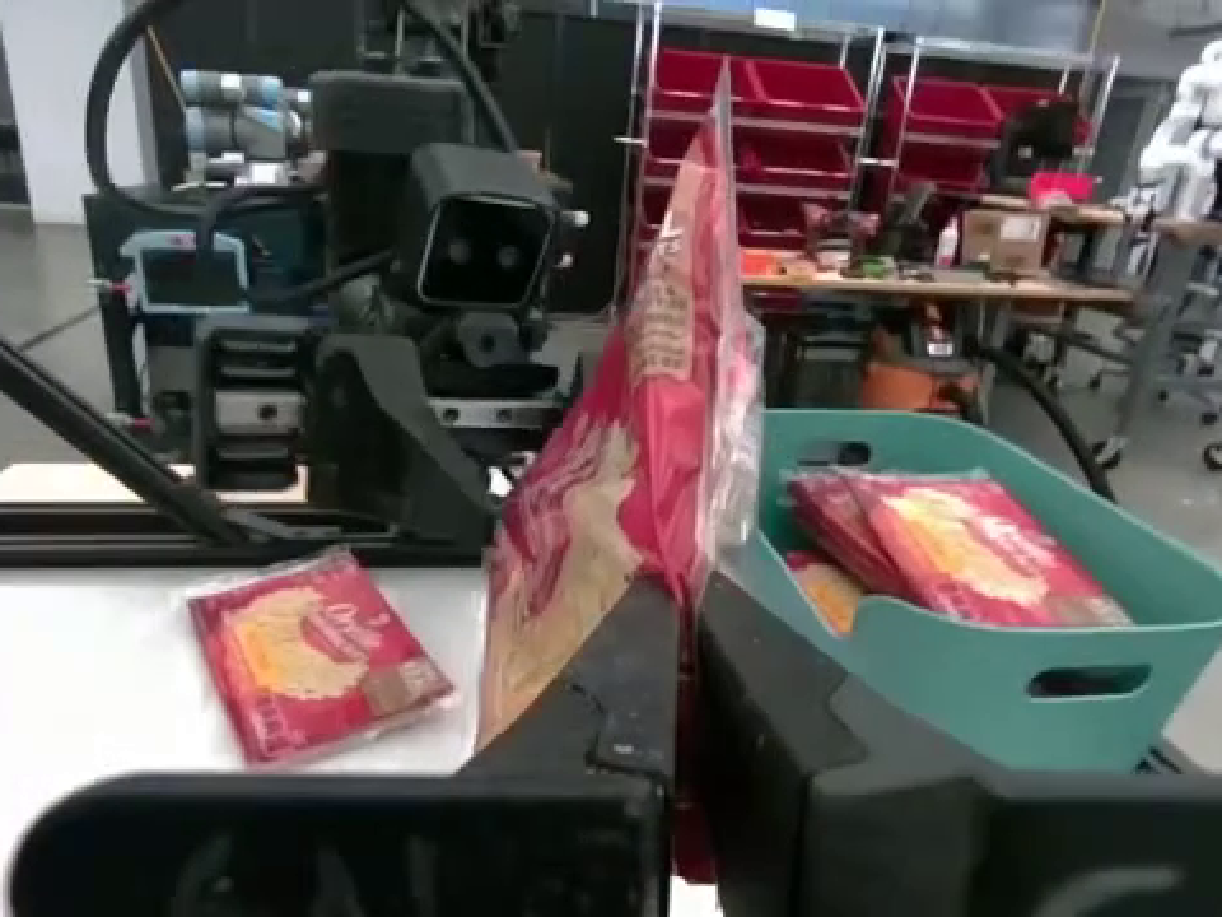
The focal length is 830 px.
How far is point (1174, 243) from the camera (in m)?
3.12
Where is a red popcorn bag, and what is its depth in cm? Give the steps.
Position in the image: (324, 673)
Endpoints: (217, 686), (402, 621)
Size in the image = √((402 − 217)² + (686 − 621)²) = 196 px
True size ≈ 10.2 cm
Depth = focal length × true size ÷ size in the image = 830 × 10.2 ÷ 196 = 43.2 cm
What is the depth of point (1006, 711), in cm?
35.3
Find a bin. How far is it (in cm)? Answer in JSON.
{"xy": [948, 666], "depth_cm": 34.4}
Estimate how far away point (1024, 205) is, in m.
3.39
